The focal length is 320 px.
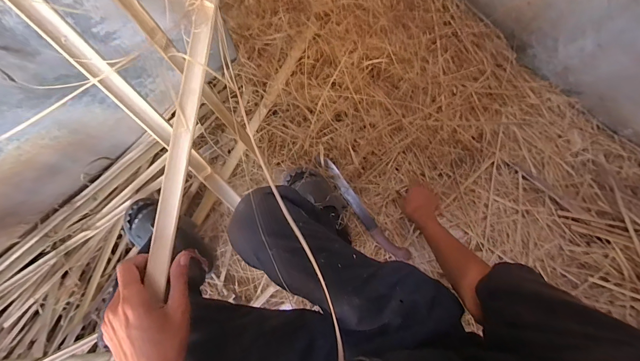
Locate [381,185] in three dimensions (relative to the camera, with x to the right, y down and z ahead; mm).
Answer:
(184, 14, 949)

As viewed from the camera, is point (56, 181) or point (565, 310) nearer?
point (565, 310)

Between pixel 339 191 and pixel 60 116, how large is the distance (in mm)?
712

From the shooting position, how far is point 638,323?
888 mm

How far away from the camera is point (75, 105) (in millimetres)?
726

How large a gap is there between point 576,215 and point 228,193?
3.296ft

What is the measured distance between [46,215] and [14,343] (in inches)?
13.60

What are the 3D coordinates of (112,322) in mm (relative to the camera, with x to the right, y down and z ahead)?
(-223, 153, 341)

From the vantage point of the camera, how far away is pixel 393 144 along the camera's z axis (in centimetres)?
95.4

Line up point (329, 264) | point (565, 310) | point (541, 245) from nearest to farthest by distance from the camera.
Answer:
point (565, 310)
point (329, 264)
point (541, 245)

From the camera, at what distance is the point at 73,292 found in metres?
0.878

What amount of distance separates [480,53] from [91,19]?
3.510 ft

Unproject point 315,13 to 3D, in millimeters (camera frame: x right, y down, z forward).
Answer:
(-14, -525, 994)

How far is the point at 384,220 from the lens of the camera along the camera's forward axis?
37.55 inches

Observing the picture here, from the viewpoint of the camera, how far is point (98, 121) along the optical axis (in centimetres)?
77.6

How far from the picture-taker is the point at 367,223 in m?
0.941

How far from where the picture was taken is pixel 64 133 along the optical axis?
75.9 cm

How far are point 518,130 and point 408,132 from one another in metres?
0.365

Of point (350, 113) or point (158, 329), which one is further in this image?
point (350, 113)

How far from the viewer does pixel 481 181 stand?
3.198 ft

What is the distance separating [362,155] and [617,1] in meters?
0.726

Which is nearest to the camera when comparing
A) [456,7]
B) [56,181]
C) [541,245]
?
[56,181]

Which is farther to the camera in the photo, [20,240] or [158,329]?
[20,240]
